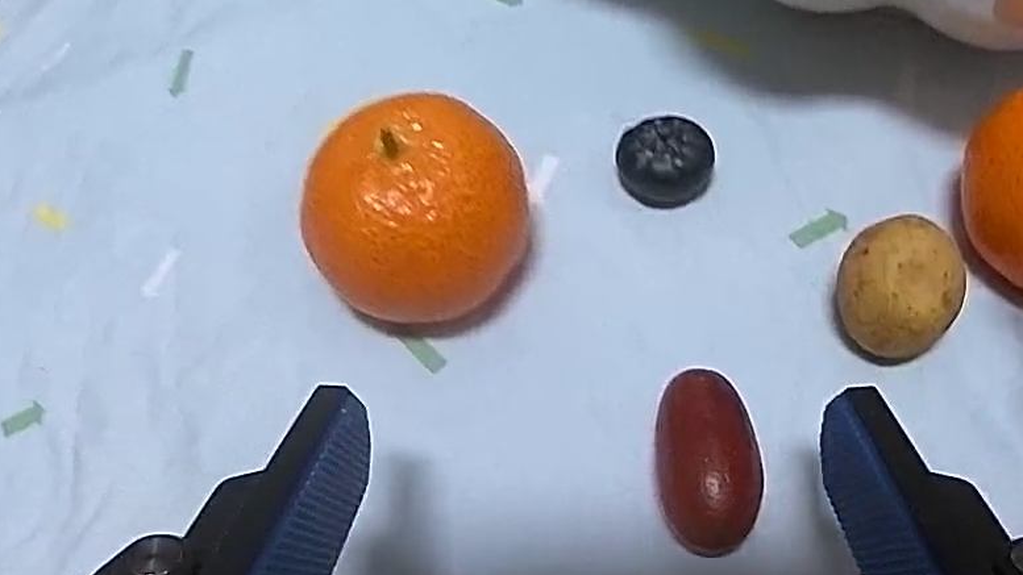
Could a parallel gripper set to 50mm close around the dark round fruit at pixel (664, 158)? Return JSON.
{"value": true}
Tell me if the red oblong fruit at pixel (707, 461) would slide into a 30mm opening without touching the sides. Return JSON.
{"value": true}
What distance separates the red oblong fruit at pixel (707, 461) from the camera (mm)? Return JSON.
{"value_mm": 129}
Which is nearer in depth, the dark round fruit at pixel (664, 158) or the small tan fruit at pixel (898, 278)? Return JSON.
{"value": "small tan fruit"}
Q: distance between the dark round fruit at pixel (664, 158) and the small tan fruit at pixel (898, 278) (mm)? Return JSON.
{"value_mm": 58}
